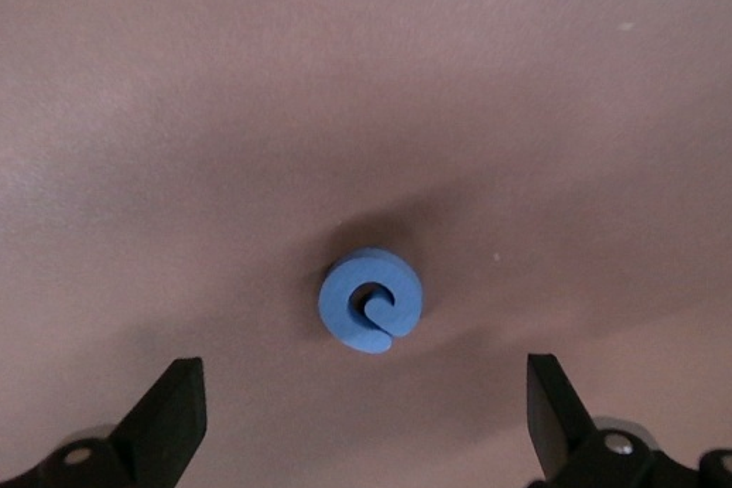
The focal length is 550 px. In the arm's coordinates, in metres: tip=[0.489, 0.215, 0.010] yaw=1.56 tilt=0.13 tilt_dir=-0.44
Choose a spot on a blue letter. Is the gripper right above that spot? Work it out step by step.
Blue letter: pixel (370, 301)
Spot straight below the gripper: (368, 349)
Offset right in the image ~ 0.002 m
Offset up in the image ~ 0.016 m
Image right, in the arm's axes = (cos(yaw), sin(yaw)) = (cos(1.56), sin(1.56)) = (0.011, 1.000)
Image up, in the arm's axes = (-sin(yaw), cos(yaw)) = (-1.000, 0.011)
Move = offset right * image right + offset up * image up = 0.002 * (0.011, 1.000) + 0.016 * (-1.000, 0.011) = (-0.016, 0.002) m
New position = tip + move = (0.489, 0.215) + (-0.016, 0.002) = (0.473, 0.217) m
Distance to move = sqrt((-0.016)**2 + 0.002**2) = 0.016 m
Lined up (within 0.02 m)? 0.016 < 0.02, so yes
